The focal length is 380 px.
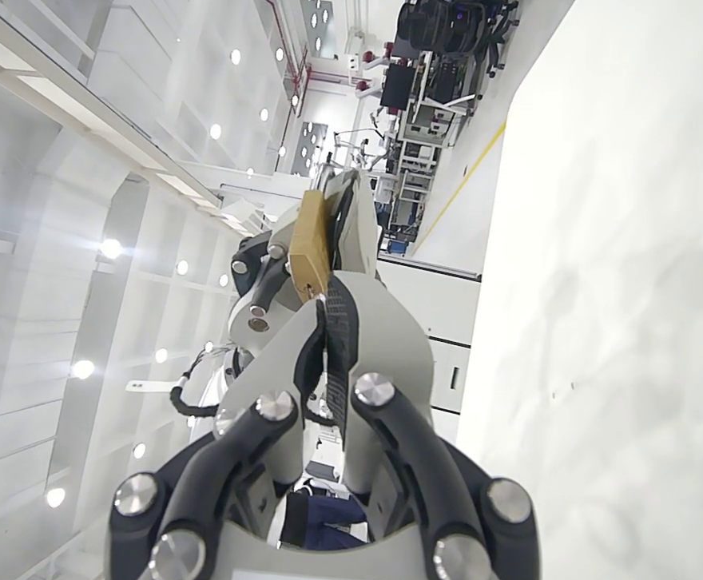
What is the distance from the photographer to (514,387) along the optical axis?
343 millimetres

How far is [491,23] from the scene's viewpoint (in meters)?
4.091

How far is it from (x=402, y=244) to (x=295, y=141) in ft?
8.472

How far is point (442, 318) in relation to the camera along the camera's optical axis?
87.01 inches

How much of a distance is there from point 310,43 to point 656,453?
7.543 metres

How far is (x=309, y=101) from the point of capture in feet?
21.683

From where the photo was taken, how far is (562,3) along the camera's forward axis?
2546 mm

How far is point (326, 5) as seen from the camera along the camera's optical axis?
598.1 cm

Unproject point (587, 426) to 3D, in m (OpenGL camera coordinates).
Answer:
(0.140, -0.080, -0.234)

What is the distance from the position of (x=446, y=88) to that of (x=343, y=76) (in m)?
2.213

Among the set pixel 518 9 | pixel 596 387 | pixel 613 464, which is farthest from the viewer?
pixel 518 9

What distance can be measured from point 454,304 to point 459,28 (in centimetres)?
350.0

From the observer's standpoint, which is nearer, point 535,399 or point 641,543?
point 641,543

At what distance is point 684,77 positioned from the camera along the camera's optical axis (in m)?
0.203

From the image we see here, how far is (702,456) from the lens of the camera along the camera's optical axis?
154mm

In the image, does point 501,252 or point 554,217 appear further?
point 501,252

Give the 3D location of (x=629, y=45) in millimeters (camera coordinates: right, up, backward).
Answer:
(182, 160, -259)

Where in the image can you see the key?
[311, 288]
